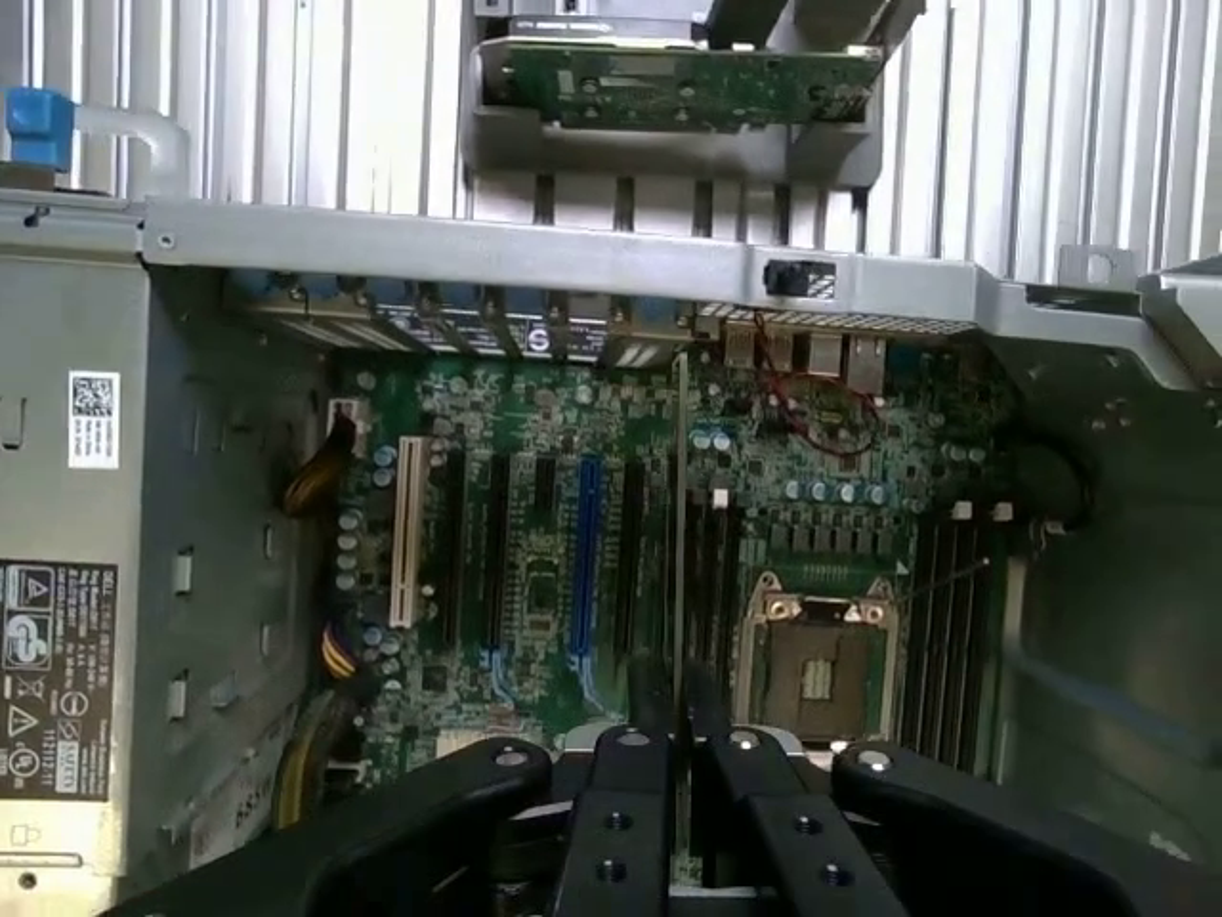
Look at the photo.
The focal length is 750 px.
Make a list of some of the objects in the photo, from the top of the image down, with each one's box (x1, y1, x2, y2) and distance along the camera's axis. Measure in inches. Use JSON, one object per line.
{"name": "green circuit board", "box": [496, 40, 882, 134], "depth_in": 12.3}
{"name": "blue plastic latch", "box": [6, 88, 74, 172], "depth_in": 7.8}
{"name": "green motherboard", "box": [330, 344, 1012, 783], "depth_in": 13.8}
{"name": "green circuit board", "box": [685, 344, 1014, 739], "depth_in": 14.2}
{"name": "green circuit board", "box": [338, 355, 674, 779], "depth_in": 13.6}

